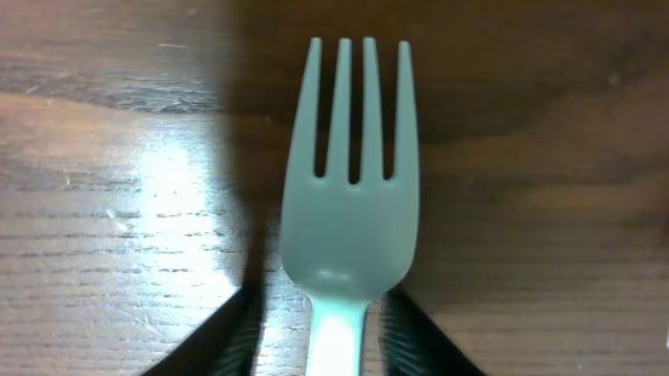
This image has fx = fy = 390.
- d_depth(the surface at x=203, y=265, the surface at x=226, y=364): 1 in.
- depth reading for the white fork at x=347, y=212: 3 in.
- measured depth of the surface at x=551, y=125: 3 in.
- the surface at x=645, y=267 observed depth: 4 in.
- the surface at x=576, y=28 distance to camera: 3 in.
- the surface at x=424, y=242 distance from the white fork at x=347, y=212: 1 in.
